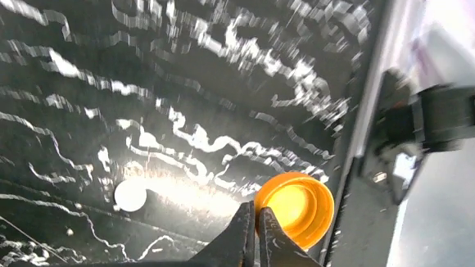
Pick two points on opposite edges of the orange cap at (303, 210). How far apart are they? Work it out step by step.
Real size ~ 3.9 cm
Opposite edges: (264, 184), (328, 227)
Size in the image = sqrt((328 - 264)**2 + (227 - 184)**2) = 77 px
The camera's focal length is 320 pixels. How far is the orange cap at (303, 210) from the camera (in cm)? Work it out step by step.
Distance from the camera = focal length * real size / size in the image = 320 * 3.9 / 77 = 16.2 cm
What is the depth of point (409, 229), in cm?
55.2
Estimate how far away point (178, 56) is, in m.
0.376
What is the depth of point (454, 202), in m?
0.619
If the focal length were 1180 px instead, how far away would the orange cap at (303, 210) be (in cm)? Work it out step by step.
Distance from the camera = focal length * real size / size in the image = 1180 * 3.9 / 77 = 59.8 cm
